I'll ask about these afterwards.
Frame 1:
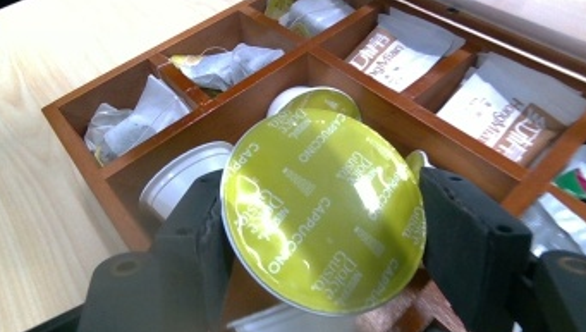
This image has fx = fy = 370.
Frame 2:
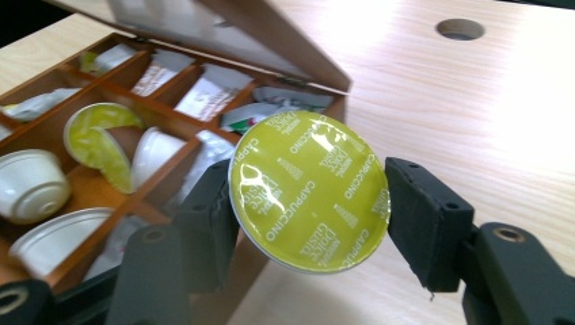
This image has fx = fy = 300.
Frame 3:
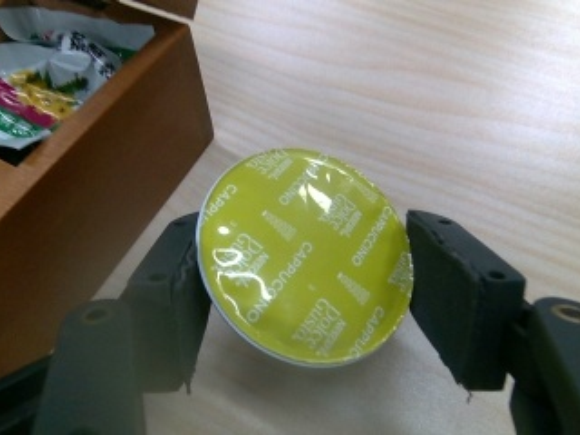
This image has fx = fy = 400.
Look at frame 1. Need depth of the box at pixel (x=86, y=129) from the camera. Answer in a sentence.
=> The camera is 0.206 m from the box at pixel (x=86, y=129).
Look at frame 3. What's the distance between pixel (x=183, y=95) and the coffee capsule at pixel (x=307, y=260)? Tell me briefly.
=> ~0.079 m
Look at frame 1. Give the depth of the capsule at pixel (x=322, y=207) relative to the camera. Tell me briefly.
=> Roughly 0.082 m from the viewpoint.
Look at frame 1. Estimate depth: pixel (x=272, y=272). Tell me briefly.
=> 0.076 m or so.
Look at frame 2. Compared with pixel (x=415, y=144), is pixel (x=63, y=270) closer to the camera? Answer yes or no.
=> Yes
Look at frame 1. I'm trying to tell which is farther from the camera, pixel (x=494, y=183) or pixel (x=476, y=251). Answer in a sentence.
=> The farther one is pixel (x=494, y=183).
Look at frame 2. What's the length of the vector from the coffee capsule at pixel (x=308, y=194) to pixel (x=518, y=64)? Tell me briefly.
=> Straight line: 0.303 m.
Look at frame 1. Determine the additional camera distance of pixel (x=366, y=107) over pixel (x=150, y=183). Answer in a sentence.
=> The gap is 0.027 m.
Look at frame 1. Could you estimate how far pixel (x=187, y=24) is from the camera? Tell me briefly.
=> Around 0.321 m.
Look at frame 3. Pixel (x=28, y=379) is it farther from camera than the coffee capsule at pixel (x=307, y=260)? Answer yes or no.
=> No
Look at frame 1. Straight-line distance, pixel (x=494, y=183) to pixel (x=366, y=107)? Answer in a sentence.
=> That's roughly 0.069 m.
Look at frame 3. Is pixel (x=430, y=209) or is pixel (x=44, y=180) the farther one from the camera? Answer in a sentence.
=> The more distant is pixel (x=430, y=209).
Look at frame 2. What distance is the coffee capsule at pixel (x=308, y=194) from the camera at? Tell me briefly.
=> Depth: 0.082 m.
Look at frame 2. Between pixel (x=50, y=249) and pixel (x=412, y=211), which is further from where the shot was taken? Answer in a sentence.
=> Pixel (x=50, y=249) is the more distant one.
